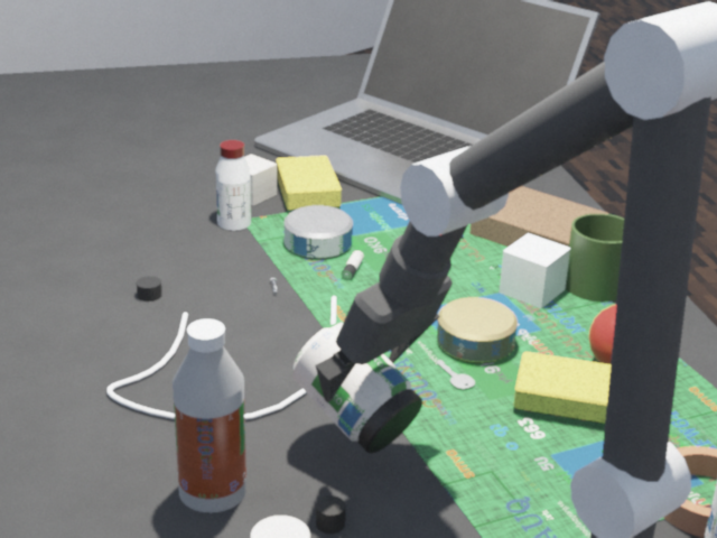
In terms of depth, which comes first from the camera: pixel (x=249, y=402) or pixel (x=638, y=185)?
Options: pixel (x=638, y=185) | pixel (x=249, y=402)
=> pixel (x=638, y=185)
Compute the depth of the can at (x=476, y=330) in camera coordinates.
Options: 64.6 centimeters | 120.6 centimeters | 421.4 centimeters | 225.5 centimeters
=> 120.6 centimeters
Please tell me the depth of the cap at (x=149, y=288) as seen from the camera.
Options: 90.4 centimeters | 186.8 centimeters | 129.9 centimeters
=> 129.9 centimeters
